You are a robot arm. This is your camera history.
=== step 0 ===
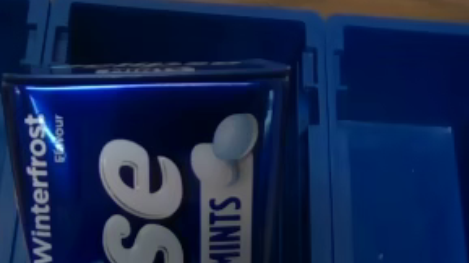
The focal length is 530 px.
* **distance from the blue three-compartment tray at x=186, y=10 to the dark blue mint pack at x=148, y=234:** 14 cm
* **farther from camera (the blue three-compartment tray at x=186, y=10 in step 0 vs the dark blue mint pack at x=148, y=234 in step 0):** the blue three-compartment tray
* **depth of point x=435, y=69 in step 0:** 23 cm
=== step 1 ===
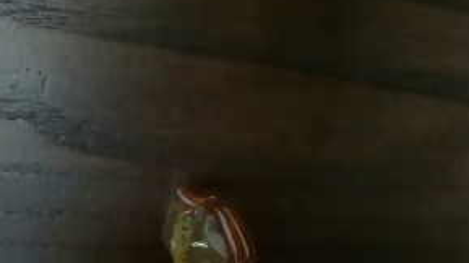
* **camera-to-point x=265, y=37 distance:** 9 cm
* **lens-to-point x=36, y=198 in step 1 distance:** 9 cm
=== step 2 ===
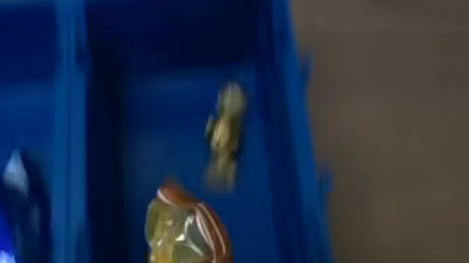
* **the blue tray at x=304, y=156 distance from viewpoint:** 21 cm
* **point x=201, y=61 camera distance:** 30 cm
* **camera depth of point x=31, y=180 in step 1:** 9 cm
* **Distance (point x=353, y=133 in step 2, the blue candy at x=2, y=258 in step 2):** 20 cm
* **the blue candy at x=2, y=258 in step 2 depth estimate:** 21 cm
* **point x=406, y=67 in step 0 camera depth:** 23 cm
